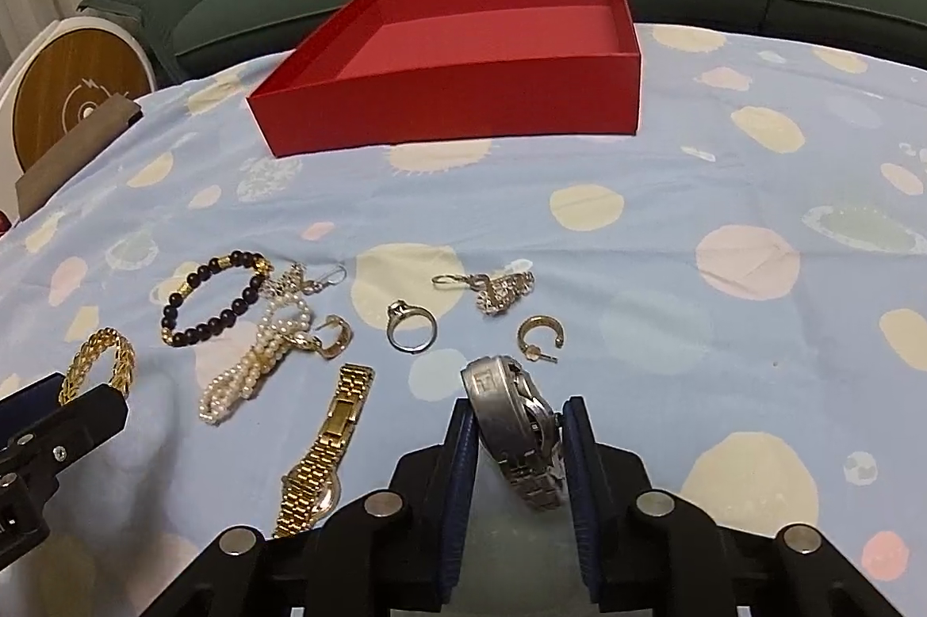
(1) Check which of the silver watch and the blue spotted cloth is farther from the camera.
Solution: the blue spotted cloth
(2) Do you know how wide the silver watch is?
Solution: roughly 1.8 cm
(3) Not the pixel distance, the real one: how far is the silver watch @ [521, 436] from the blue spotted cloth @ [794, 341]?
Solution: roughly 11.9 cm
